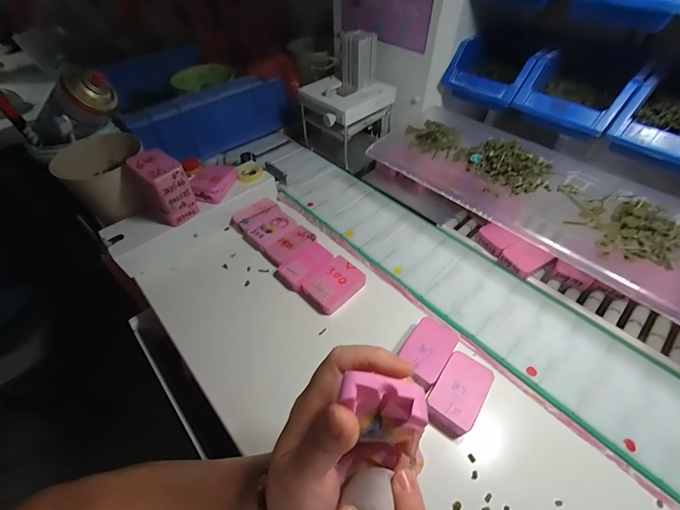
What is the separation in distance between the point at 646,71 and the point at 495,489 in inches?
20.67

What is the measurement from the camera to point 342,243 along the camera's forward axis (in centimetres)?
47.1

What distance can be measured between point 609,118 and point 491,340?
322mm

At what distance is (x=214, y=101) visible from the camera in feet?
1.884

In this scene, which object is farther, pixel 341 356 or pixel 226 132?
pixel 226 132

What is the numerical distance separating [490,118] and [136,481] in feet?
2.639

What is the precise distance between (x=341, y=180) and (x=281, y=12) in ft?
2.773

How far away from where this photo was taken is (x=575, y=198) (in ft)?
1.237

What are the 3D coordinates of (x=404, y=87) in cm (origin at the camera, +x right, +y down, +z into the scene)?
(11.8, -30.6, 56.5)

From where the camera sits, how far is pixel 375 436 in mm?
191

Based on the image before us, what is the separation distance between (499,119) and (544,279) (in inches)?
16.19

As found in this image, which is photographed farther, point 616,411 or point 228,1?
point 228,1

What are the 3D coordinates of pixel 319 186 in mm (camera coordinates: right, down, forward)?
(-37, -123, 552)

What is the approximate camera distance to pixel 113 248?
16.82 inches

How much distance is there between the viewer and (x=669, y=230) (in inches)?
12.71

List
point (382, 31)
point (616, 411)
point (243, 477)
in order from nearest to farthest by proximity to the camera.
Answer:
point (243, 477) < point (616, 411) < point (382, 31)

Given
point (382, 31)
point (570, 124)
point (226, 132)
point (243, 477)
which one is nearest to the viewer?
point (243, 477)

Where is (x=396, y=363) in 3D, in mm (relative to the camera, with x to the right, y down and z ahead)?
(32, 61, 175)

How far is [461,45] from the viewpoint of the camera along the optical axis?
49.8cm

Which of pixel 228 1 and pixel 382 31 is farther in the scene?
pixel 228 1

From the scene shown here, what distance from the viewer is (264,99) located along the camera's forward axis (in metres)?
0.631

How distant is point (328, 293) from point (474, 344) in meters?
0.186

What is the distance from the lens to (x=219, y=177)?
19.04 inches
